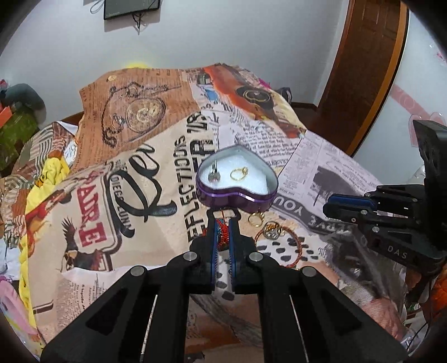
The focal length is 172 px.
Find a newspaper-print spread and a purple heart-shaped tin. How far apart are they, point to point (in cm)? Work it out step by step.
Newspaper-print spread: at (140, 195), depth ≈ 23.0 cm
Purple heart-shaped tin: at (237, 195), depth ≈ 19.6 cm
Offset across the image ≈ 13.8 cm
Depth offset = 23.0 - 19.6 = 3.4 cm
Total distance = √(offset across the image² + depth offset²) = √(13.8² + 3.4²) = 14.2 cm
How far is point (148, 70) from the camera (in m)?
0.563
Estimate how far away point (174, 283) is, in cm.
6.1
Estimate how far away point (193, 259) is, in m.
0.078
